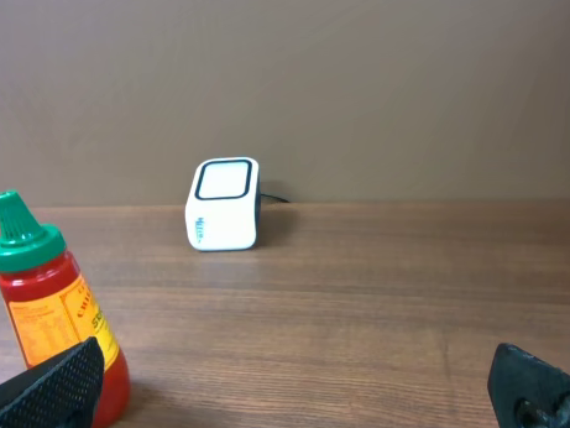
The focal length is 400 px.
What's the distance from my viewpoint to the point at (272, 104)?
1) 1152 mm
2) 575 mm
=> 2
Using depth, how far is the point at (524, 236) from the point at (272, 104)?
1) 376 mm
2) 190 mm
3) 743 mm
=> 1
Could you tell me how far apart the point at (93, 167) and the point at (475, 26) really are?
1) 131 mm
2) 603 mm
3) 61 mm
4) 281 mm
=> 2
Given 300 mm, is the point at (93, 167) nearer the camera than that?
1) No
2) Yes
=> 1
